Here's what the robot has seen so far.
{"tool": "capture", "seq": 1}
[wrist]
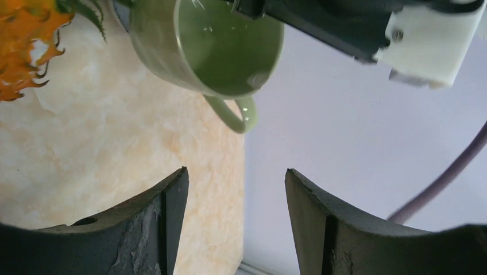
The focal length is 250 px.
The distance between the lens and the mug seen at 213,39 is 8.7 inches.
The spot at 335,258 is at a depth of 2.9 inches.
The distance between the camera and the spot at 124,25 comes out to 9.7 inches.
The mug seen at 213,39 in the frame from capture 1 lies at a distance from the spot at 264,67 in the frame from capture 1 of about 2.6 inches.
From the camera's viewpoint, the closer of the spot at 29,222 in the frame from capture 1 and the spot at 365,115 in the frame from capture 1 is the spot at 29,222 in the frame from capture 1.
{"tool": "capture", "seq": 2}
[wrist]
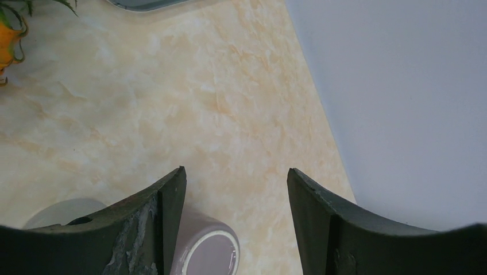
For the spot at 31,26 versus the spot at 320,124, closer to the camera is the spot at 31,26.
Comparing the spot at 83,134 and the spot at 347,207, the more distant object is the spot at 83,134.
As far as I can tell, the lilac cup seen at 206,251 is 9.6 inches from the camera.
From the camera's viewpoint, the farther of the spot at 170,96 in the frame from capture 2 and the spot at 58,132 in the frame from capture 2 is the spot at 170,96 in the frame from capture 2.
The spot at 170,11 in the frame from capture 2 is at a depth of 12.1 inches.
